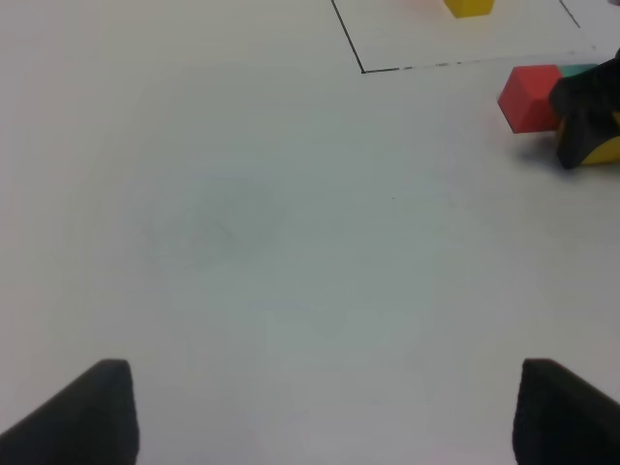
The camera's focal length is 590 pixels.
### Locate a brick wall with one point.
I can't find the brick wall in this picture.

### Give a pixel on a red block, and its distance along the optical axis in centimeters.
(527, 96), 46 cm

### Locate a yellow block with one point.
(606, 150)

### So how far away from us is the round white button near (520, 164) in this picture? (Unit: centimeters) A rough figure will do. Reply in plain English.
I can't find the round white button in this picture.

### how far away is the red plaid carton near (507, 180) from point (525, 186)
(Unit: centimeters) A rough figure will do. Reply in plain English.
No red plaid carton in view, so I can't say.

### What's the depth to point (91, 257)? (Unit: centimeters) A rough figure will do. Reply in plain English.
39 cm from the camera.

